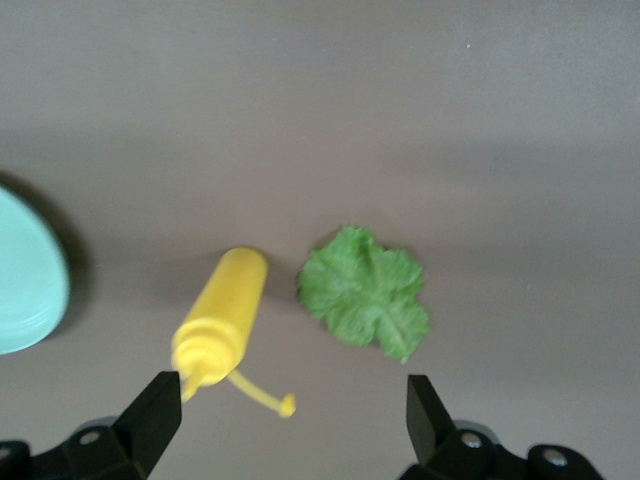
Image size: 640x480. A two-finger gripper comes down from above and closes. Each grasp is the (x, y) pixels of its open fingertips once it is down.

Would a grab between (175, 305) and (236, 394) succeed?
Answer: Yes

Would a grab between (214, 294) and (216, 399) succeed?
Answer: Yes

